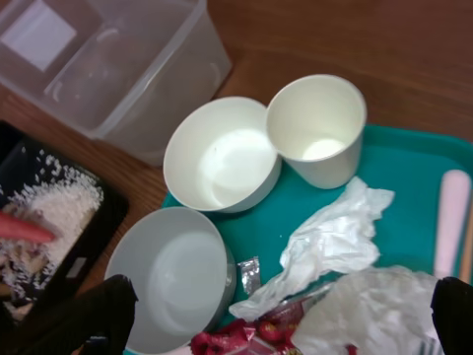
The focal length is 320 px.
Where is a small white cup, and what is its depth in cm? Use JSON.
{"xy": [317, 108], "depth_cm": 27.2}
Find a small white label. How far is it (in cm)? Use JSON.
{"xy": [39, 35], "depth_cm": 46.1}
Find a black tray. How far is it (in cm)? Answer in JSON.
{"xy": [6, 164], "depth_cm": 45.7}
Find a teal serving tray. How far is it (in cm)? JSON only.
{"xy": [407, 159], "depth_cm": 29.4}
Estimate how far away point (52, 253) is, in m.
0.361
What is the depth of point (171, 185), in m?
0.302
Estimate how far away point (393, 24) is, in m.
0.363
